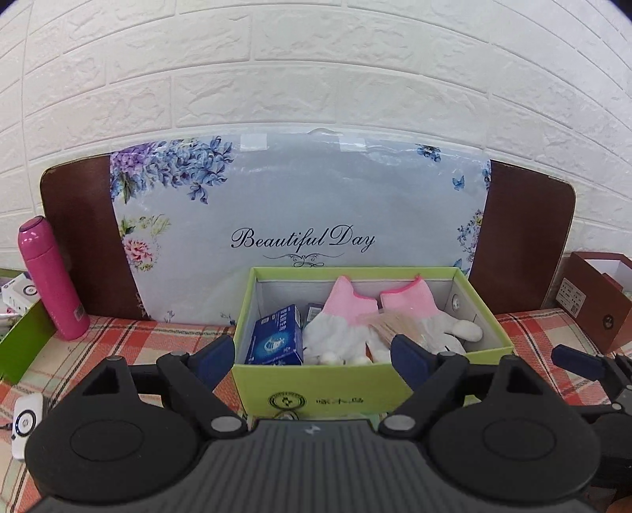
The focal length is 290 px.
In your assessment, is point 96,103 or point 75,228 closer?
point 96,103

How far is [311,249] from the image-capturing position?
35.9 cm

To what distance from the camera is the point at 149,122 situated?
11.36 inches

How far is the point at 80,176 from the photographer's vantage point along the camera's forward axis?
294mm

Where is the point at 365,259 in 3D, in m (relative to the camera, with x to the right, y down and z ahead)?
(0.068, -0.010, 0.367)

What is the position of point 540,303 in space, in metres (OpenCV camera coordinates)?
(0.432, 0.068, 0.429)

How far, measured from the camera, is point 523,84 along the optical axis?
0.27 meters

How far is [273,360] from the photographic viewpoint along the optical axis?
0.903 feet

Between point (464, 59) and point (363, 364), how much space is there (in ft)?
1.23

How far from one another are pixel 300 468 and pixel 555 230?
0.52 meters

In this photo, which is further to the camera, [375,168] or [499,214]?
[499,214]

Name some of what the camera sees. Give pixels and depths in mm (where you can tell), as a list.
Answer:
- green lid (24,343)
- pink bottle (49,278)
- brown box (593,300)
- blue carton (277,339): 303 mm
- open green box (316,389): 250 mm

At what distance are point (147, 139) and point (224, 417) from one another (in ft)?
1.17

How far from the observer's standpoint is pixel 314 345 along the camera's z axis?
30.9 centimetres

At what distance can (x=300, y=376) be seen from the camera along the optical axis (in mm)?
238

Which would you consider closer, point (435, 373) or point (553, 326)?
point (435, 373)

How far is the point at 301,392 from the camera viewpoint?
253 millimetres

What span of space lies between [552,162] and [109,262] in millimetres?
695
